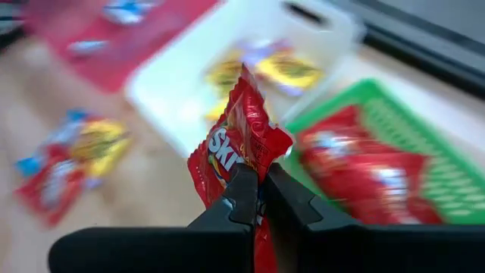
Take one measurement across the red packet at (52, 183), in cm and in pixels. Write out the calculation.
Real size ≈ 7.3 cm
Endpoints: (32, 210), (71, 160)
Size in the image = √((71 − 32)² + (210 − 160)²) = 63 px
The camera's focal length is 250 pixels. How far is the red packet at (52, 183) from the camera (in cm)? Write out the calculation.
Depth = focal length × real size / size in the image = 250 × 7.3 / 63 = 29.0 cm
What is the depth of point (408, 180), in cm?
20.0
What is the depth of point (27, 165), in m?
0.299
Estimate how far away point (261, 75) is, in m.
0.273
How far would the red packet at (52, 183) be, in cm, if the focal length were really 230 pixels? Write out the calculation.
Depth = focal length × real size / size in the image = 230 × 7.3 / 63 = 26.7 cm
